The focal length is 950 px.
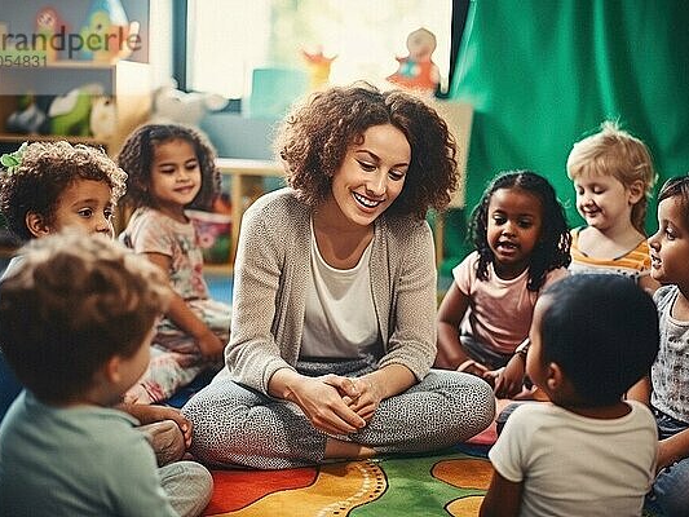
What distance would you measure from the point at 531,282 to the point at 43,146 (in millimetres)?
1188

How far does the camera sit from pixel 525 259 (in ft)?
7.66

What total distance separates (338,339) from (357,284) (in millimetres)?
121

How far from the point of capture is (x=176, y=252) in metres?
2.48

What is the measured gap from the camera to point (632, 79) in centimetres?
325

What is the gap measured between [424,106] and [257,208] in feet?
1.29

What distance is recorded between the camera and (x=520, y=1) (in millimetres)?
3403

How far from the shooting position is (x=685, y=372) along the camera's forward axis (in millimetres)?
1673

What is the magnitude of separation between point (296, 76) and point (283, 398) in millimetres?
2589

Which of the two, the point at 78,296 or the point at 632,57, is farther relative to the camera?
the point at 632,57

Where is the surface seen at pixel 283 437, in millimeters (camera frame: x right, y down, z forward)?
(-115, 339, 1804)

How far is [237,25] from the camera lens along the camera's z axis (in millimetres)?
4295

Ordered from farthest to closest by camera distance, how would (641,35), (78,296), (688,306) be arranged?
(641,35) > (688,306) > (78,296)

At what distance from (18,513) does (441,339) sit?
4.77 ft

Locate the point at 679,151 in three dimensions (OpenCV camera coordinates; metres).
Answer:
(1.11, -0.35, 3.18)

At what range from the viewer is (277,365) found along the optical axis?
70.5 inches

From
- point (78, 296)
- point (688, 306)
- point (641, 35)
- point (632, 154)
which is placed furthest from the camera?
point (641, 35)

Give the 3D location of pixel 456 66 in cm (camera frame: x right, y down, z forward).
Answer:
(45, -76, 379)

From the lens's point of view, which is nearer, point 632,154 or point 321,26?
point 632,154

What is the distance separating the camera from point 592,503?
122cm

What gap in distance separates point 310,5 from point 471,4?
2.68 feet

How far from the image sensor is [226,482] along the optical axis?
1.74 m
